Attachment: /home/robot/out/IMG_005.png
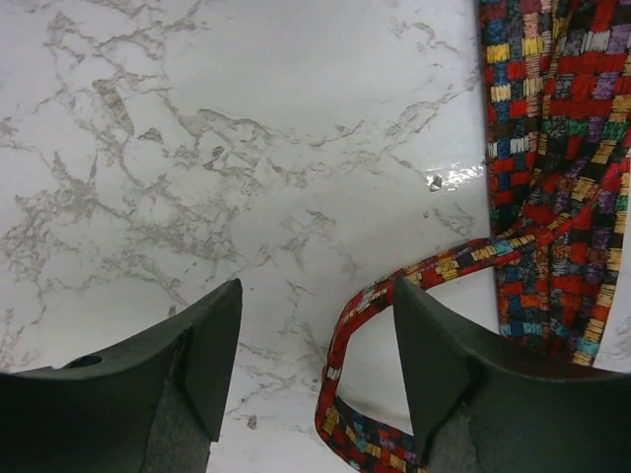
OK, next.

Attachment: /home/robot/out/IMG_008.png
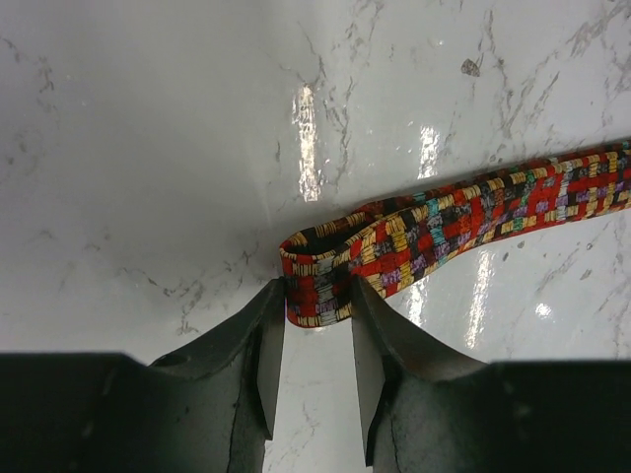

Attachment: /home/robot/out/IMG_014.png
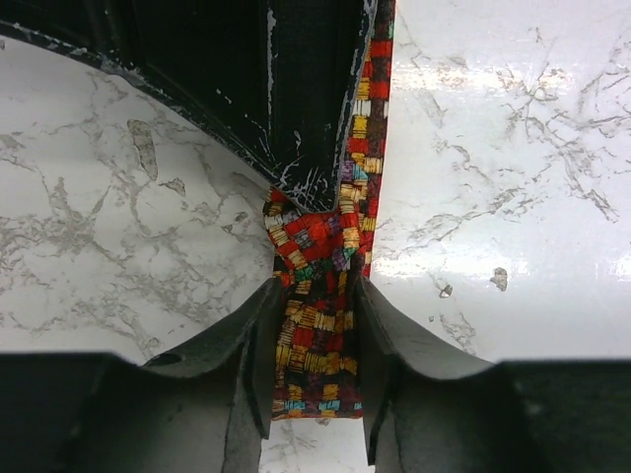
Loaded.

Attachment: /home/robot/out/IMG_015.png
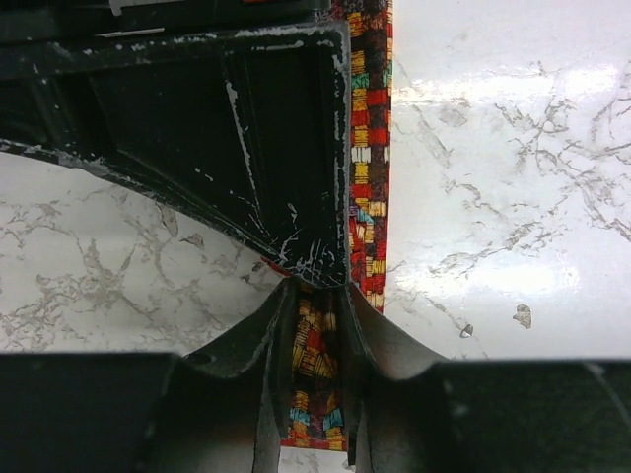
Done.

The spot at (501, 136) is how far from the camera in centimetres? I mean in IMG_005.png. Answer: 15.7 centimeters
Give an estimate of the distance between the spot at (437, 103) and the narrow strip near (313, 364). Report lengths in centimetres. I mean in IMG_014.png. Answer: 11.8 centimeters
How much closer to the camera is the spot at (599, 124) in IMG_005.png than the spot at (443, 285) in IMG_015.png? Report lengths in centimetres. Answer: 3.1 centimeters
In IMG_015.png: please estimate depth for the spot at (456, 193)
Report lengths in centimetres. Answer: 16.5 centimeters
